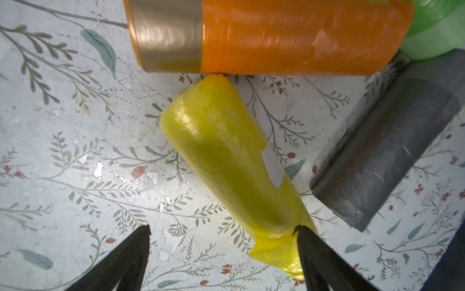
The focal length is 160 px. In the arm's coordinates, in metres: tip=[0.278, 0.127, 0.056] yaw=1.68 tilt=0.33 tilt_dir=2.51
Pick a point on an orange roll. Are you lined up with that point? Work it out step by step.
Orange roll: pixel (276, 38)
Where the gripper would land: (213, 192)
Error right in the image: about 0.024 m
Error up in the image: about 0.099 m
Image right, in the arm's axes = (cos(yaw), sin(yaw)) = (cos(1.68), sin(1.68)) = (-0.109, 0.994)
Image up, in the arm's axes = (-sin(yaw), cos(yaw)) = (-0.994, -0.109)
Move = error right * image right + error up * image up = 0.024 * (-0.109, 0.994) + 0.099 * (-0.994, -0.109) = (-0.101, 0.013) m
Target = tip + move = (0.278, 0.127) + (-0.101, 0.013) = (0.177, 0.140) m
Distance to move = sqrt((-0.101)^2 + 0.013^2) = 0.102 m
Lined up (within 0.02 m)? 0.102 >= 0.02, so no
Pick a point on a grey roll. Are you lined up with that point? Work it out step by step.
Grey roll: pixel (390, 151)
Where the gripper would land: (213, 192)
Error right in the image: about 0.139 m
Error up in the image: about 0.036 m
Image right, in the arm's axes = (cos(yaw), sin(yaw)) = (cos(1.68), sin(1.68)) = (-0.109, 0.994)
Image up, in the arm's axes = (-sin(yaw), cos(yaw)) = (-0.994, -0.109)
Move = error right * image right + error up * image up = 0.139 * (-0.109, 0.994) + 0.036 * (-0.994, -0.109) = (-0.051, 0.134) m
Target = tip + move = (0.278, 0.127) + (-0.051, 0.134) = (0.227, 0.261) m
Distance to move = sqrt((-0.051)^2 + 0.134^2) = 0.143 m
Lined up (within 0.02 m)? 0.143 >= 0.02, so no
